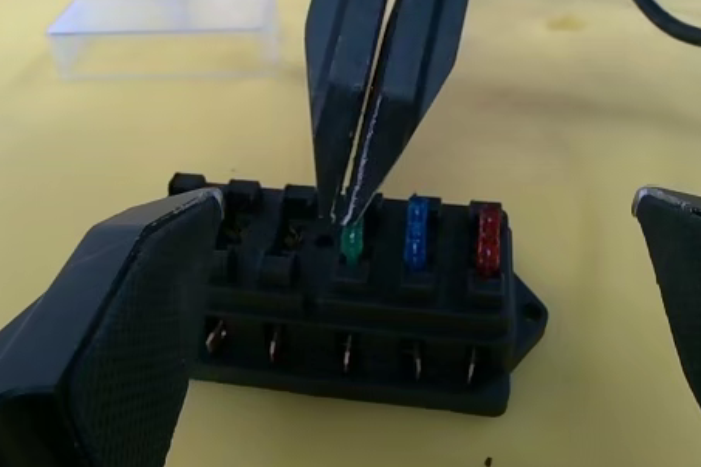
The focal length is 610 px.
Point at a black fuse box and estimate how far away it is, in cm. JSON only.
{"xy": [300, 319], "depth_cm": 14.0}
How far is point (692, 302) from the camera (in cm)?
8.6
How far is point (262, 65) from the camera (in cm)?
26.6
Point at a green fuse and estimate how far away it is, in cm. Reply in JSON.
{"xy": [352, 237], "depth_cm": 13.9}
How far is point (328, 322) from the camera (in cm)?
13.9
